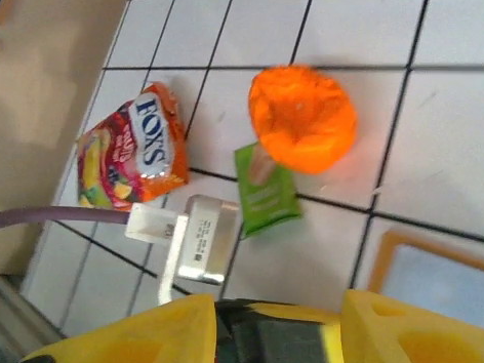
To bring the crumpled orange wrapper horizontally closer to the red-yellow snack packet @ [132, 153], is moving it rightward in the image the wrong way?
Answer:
Yes
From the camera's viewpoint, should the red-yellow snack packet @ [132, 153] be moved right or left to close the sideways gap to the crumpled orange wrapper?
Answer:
Right
